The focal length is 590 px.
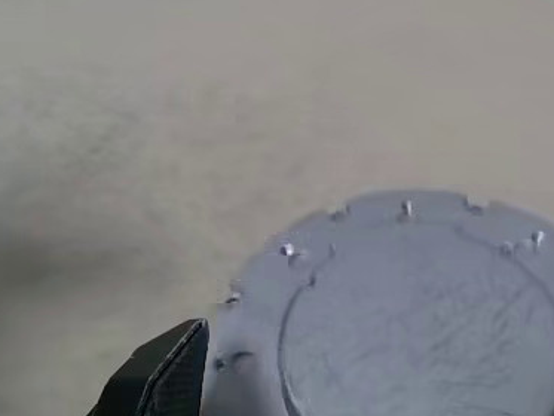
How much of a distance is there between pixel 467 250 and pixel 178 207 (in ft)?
0.34

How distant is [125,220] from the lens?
192 mm

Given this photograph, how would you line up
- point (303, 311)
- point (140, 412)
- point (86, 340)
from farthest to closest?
1. point (86, 340)
2. point (303, 311)
3. point (140, 412)

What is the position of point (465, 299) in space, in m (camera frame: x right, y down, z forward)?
(0.034, 0.017, 0.104)

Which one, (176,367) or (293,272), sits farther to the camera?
(293,272)

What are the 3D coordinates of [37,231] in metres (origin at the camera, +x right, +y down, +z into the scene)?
(-0.077, 0.008, 0.196)

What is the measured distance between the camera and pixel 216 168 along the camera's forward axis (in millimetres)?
203

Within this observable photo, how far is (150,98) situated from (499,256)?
0.17 m

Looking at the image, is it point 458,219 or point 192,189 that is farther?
point 192,189

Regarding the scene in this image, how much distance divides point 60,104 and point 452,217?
0.19 meters

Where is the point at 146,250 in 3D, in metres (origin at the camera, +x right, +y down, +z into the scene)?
(-0.039, 0.013, 0.179)

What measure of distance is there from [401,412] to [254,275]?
4.3cm

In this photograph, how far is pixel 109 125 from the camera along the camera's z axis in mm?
238

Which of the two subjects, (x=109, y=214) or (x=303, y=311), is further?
(x=109, y=214)

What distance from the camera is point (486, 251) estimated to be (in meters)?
0.11

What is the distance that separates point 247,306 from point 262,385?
0.059ft

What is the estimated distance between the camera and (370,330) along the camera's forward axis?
0.336ft

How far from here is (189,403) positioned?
0.288ft

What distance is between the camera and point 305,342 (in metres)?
0.10

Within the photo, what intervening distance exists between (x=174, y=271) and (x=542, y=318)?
104mm

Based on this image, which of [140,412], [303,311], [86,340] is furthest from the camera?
[86,340]

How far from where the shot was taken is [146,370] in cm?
8.1

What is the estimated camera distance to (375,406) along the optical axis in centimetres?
9.3
